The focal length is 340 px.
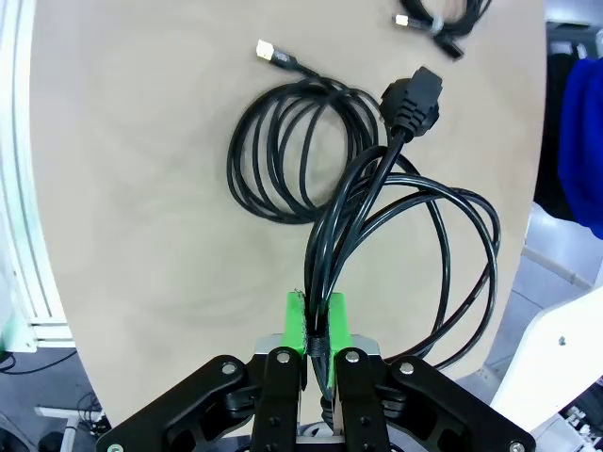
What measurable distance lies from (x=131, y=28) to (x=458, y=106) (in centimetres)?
33.1

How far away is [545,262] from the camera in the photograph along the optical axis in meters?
1.510

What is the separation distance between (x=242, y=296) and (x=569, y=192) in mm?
534

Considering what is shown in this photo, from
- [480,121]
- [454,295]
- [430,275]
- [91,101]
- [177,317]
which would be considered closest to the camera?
[91,101]

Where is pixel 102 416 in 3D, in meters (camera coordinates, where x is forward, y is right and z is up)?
(1.272, -0.990, -0.911)

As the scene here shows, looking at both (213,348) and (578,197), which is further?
(578,197)

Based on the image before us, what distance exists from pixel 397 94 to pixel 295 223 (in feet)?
0.583

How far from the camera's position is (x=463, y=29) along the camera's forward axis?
0.285 meters

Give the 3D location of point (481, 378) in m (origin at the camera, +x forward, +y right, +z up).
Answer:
(0.807, 0.502, -0.418)

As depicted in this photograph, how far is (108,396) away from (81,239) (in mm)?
204

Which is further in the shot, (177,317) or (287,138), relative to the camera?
(177,317)

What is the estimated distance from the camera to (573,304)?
59.5 cm

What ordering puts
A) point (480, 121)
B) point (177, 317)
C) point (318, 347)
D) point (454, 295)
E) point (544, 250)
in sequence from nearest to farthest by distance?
point (318, 347)
point (177, 317)
point (480, 121)
point (454, 295)
point (544, 250)

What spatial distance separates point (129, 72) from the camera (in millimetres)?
232

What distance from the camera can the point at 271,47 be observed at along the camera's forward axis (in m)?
0.254

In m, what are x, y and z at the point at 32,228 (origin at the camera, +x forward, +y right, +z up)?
(0.367, -0.381, 0.003)

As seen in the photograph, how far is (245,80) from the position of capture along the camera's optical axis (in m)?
0.263

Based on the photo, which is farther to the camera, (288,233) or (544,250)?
(544,250)

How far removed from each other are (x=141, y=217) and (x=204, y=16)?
0.181m

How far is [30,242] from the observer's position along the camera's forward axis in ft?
1.218

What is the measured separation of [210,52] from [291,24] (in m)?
0.074

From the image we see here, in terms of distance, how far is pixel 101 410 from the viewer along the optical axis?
129.1 cm

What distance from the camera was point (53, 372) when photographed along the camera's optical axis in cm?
119.1
